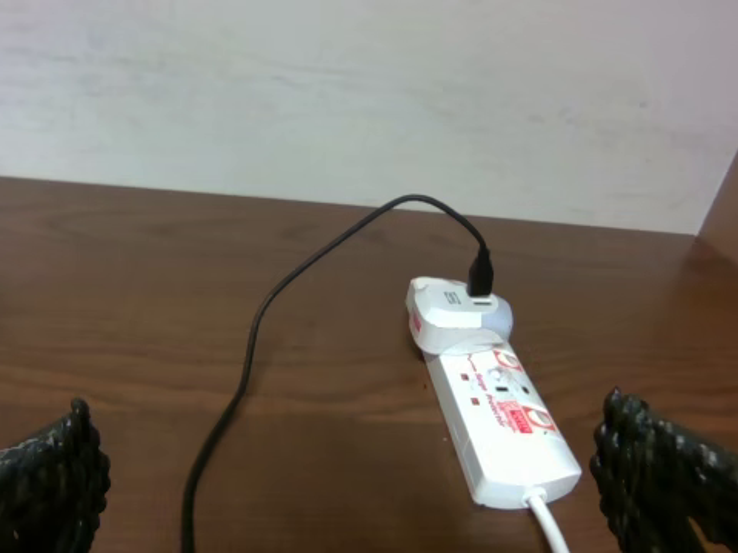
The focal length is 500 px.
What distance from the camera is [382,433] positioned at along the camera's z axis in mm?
314

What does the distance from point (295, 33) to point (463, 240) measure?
28.8 centimetres

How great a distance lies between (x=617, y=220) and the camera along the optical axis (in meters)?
0.68

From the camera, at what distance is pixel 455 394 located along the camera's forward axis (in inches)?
12.54

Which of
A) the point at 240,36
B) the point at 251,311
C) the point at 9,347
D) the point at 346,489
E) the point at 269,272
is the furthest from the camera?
the point at 240,36

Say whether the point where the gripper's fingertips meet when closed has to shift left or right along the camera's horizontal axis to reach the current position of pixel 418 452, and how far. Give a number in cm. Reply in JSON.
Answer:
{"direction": "right", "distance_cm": 3.6}

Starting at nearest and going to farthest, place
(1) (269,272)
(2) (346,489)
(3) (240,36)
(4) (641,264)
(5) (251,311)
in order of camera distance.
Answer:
(2) (346,489) → (5) (251,311) → (1) (269,272) → (3) (240,36) → (4) (641,264)

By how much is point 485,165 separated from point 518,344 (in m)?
0.28

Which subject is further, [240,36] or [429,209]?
[429,209]

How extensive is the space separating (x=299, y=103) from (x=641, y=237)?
1.521 feet

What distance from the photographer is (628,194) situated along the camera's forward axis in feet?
2.17

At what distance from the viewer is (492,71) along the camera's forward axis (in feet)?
1.84

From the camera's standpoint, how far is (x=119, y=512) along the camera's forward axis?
0.24 m

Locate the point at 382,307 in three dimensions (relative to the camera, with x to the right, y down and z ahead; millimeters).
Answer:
(11, 27, 433)

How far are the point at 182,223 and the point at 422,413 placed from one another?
33.1 centimetres

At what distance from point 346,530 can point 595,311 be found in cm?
33.4

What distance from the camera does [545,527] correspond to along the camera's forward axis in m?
0.27

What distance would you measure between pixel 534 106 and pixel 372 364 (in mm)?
390

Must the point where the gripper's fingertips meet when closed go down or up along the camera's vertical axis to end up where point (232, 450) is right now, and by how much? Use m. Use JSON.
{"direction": "down", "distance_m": 0.067}

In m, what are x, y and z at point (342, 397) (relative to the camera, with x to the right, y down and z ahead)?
(-0.018, 0.081, 0.337)

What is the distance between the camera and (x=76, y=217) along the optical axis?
19.48 inches

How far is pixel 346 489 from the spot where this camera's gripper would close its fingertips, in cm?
19.9

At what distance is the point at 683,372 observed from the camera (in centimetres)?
41.8

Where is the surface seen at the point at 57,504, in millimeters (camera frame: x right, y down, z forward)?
(-51, 38, 79)

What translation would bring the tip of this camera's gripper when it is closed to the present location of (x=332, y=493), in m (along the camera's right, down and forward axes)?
(-0.014, 0.085, 0.178)

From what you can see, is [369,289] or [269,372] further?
[369,289]
